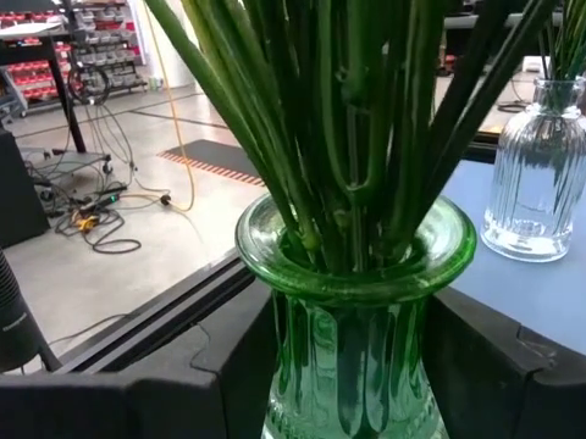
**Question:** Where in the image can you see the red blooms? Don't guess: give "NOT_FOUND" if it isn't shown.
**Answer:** NOT_FOUND

**Question:** Find the green vase. Give the pixel, then the depth in centimetres. Don't guess: give "NOT_FOUND" if it isn't shown.
**Answer:** (354, 318), 8 centimeters

